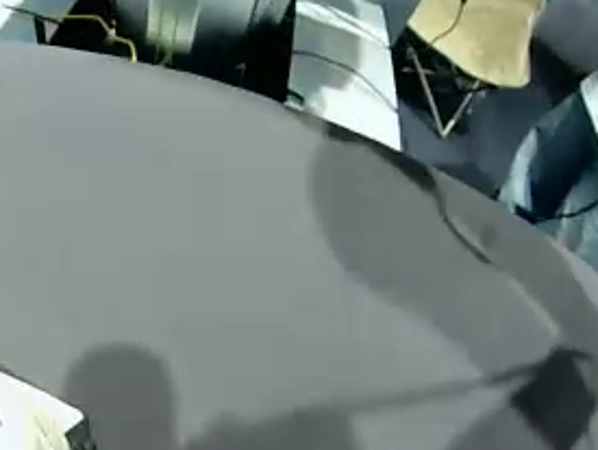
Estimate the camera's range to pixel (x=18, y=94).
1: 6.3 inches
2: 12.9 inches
2
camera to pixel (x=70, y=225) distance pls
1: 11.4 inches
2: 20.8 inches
1
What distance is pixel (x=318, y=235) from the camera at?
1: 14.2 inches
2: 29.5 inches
1
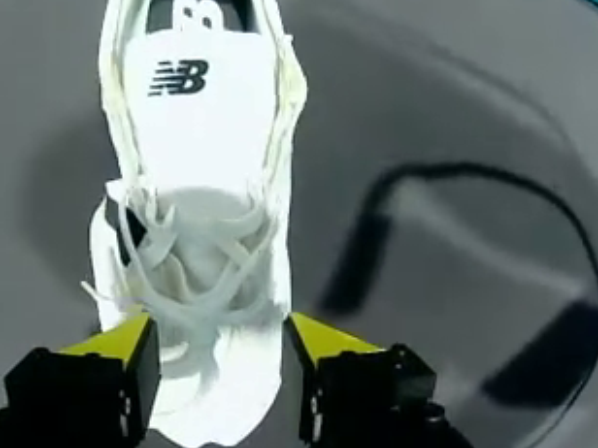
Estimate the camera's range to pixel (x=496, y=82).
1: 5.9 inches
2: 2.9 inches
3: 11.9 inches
3
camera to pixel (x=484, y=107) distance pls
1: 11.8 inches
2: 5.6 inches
1
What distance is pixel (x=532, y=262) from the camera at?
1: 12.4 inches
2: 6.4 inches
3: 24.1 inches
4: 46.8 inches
1
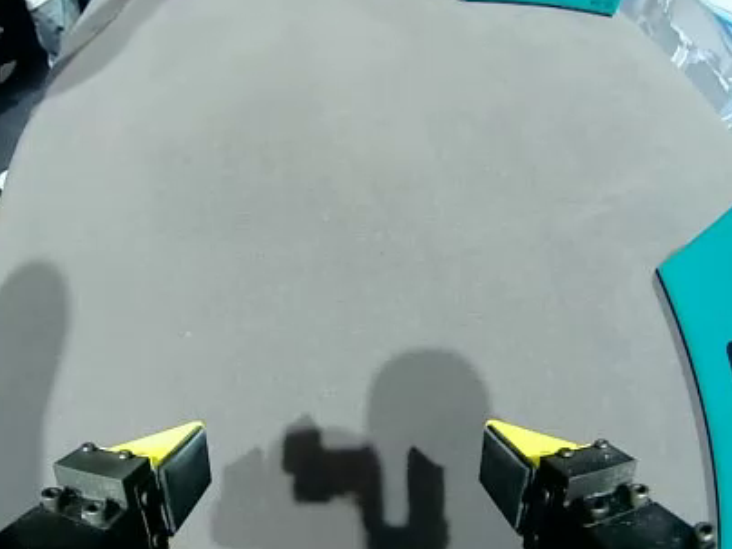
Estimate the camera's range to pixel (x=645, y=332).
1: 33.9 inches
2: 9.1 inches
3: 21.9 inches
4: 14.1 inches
2
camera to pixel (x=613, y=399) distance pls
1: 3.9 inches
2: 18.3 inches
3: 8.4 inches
3
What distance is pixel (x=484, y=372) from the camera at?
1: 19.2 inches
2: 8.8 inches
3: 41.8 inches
2
